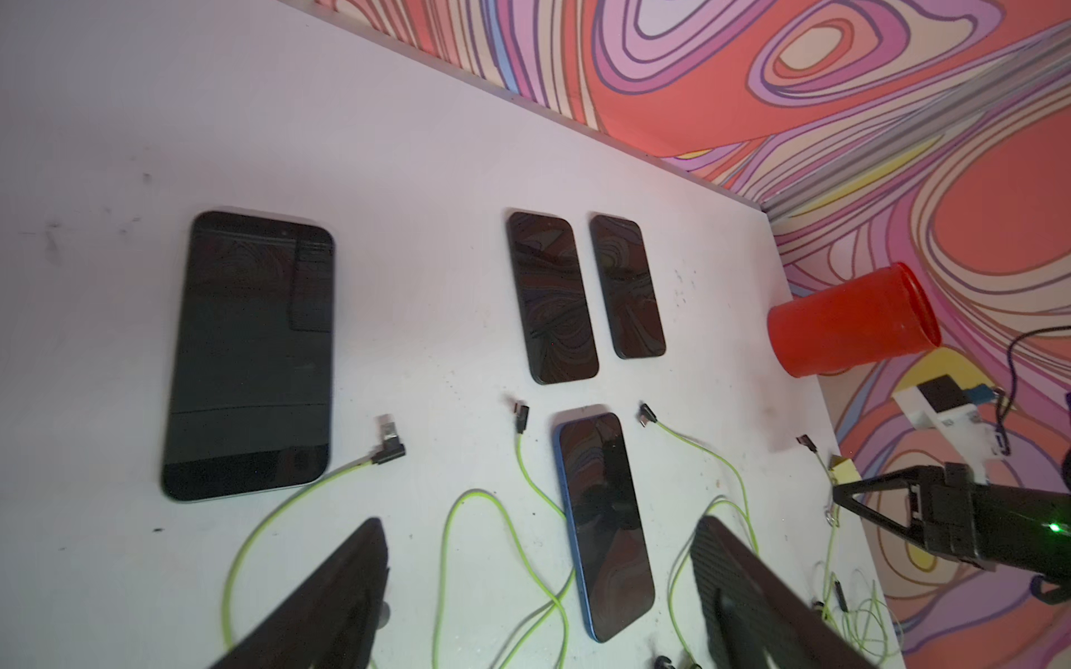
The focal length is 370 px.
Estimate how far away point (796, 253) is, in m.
0.680
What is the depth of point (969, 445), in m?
0.331
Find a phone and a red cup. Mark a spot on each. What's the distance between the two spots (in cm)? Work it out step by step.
Phone: at (247, 437), depth ≈ 19.5 cm
Red cup: at (868, 319), depth ≈ 45.3 cm
Difference in the image plane ≈ 55.7 cm
Depth difference = 45.3 - 19.5 = 25.8 cm
Distance = sqrt(difference in the image plane^2 + depth difference^2) = sqrt(55.7^2 + 25.8^2) = 61.4 cm
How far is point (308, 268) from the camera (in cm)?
23.2
